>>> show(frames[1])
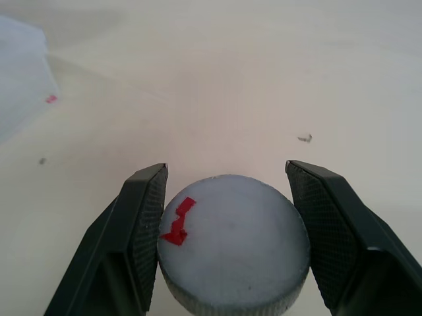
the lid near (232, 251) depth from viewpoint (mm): 71
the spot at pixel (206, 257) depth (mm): 70
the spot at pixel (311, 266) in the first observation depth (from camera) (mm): 80
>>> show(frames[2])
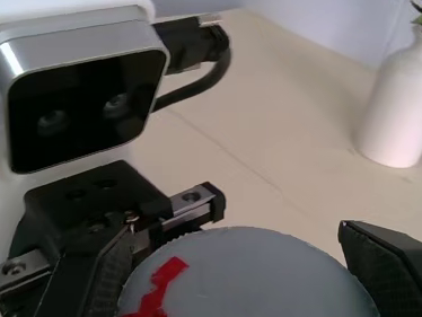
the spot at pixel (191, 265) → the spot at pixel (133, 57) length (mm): 52
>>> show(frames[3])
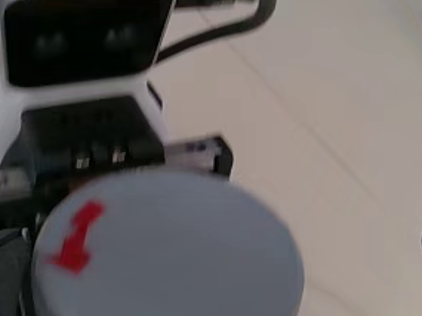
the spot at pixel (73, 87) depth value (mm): 168
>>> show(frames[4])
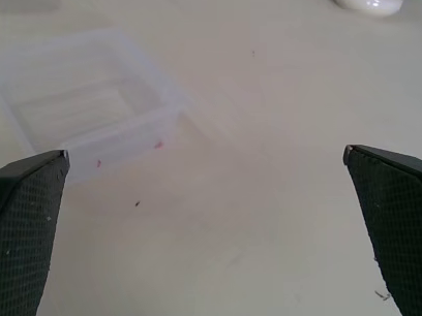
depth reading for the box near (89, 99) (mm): 310
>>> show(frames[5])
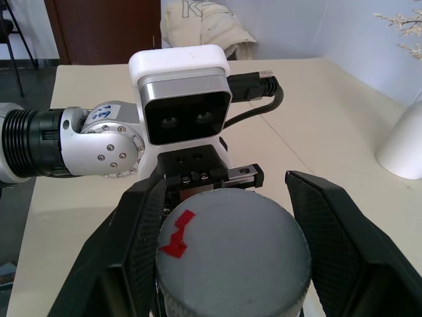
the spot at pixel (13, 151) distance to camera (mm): 196
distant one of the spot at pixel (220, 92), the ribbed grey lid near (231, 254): spot at pixel (220, 92)
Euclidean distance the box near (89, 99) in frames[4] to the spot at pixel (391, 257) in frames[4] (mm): 266
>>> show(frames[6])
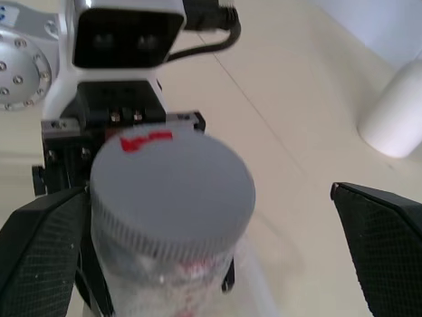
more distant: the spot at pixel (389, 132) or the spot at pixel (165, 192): spot at pixel (389, 132)
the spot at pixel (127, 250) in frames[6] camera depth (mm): 92
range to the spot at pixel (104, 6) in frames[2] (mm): 108
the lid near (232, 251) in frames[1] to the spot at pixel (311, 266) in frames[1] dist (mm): 28
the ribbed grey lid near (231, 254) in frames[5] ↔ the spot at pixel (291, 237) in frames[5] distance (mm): 20
